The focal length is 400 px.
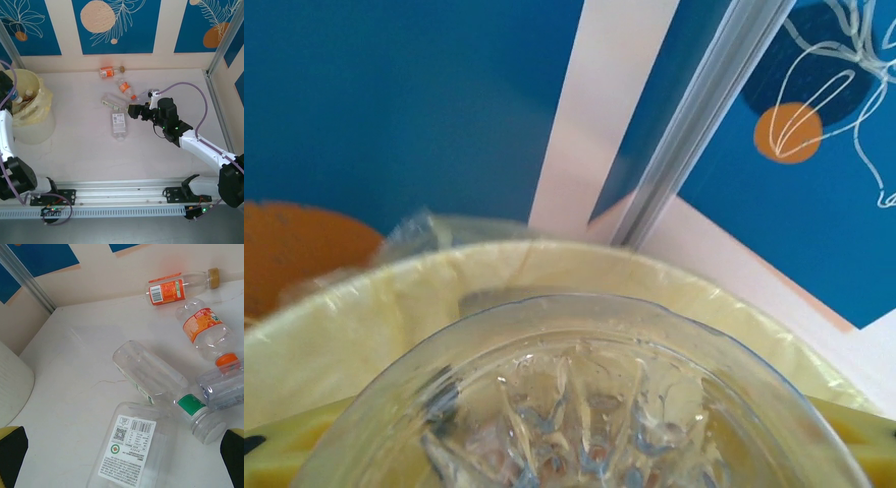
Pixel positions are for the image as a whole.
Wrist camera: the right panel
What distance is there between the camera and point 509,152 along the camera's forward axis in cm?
22.1

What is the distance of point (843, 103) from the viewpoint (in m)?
0.347

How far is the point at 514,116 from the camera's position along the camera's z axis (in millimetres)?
203

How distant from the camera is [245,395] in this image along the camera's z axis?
118 mm

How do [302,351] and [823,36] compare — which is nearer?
[302,351]

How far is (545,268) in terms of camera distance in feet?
0.558

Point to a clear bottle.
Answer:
(591, 406)

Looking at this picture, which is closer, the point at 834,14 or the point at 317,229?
the point at 317,229

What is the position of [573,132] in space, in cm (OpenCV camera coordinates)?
(0.2, -7.3, 26.5)

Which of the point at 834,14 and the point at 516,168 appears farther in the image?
the point at 834,14

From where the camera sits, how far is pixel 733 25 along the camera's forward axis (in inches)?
13.52

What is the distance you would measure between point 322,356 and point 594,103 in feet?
0.678

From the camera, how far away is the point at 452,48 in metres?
0.146

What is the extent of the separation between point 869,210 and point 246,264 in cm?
45.9

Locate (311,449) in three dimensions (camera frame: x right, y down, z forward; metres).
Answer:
(-0.040, 0.032, 0.061)

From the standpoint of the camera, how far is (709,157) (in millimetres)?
450

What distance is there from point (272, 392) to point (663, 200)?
0.450m

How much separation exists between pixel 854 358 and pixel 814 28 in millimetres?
350
